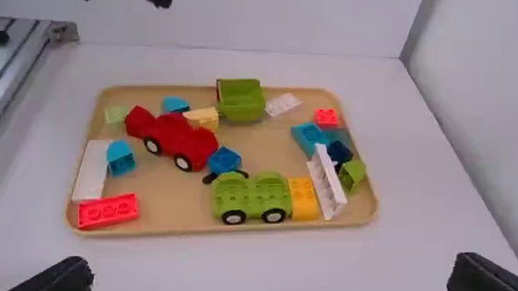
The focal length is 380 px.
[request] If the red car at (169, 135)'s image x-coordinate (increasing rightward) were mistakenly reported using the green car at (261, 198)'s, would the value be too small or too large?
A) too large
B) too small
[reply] A
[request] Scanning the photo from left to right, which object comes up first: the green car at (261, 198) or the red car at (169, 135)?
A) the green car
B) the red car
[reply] B
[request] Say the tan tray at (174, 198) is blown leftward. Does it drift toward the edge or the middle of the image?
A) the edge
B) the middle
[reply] A
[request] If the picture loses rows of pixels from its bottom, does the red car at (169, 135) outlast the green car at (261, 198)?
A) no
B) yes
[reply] B
